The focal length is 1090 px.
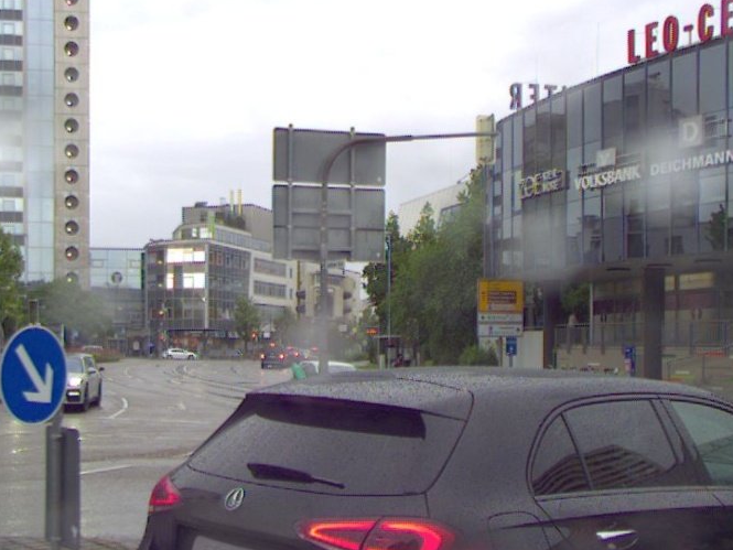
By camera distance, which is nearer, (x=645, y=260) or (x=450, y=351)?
(x=645, y=260)

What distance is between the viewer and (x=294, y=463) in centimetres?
335

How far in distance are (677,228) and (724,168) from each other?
212 cm

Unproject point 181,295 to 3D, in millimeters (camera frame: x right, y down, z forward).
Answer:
(-1187, 130, 6836)

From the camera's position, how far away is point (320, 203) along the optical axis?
69.8 feet

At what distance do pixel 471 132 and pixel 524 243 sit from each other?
112 ft

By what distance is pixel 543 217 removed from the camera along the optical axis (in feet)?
153

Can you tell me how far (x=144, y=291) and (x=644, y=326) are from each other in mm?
40252

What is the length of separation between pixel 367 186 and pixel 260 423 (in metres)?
18.4

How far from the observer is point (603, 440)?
4.09 meters

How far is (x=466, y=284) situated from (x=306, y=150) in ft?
140

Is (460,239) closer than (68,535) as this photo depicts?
No

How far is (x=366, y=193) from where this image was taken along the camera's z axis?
21636 mm

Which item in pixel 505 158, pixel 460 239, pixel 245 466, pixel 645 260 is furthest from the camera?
pixel 460 239

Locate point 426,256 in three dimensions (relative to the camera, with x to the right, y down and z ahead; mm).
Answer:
(3368, -969, 64194)

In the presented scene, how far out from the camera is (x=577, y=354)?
50.4 m

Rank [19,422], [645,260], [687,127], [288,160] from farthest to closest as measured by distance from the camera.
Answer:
[645,260] → [687,127] → [288,160] → [19,422]

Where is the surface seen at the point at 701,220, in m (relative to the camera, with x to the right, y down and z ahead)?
(9.81, -1.48, 33.33)

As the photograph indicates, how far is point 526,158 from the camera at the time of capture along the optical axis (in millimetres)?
56228

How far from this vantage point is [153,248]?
6720 mm

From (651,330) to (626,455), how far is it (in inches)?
1661

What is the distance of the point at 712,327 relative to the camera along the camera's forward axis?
45.3 m

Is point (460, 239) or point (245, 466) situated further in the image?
point (460, 239)
